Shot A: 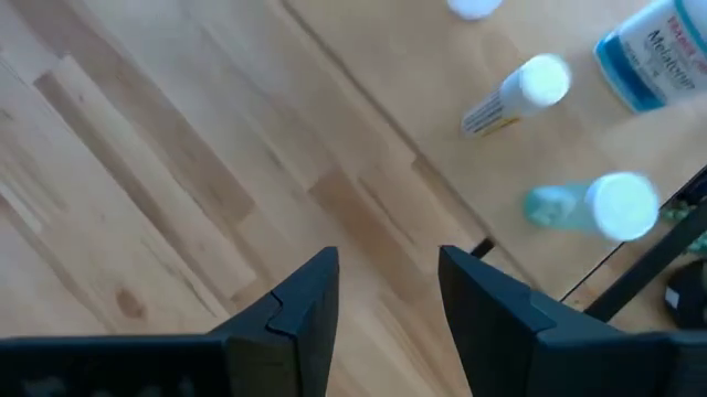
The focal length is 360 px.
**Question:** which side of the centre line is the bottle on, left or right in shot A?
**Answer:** Right

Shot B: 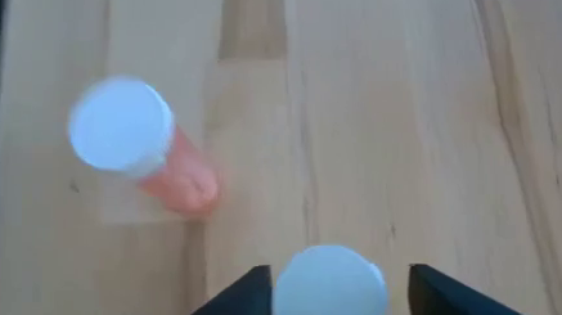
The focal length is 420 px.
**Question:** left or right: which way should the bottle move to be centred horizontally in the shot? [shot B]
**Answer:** Right

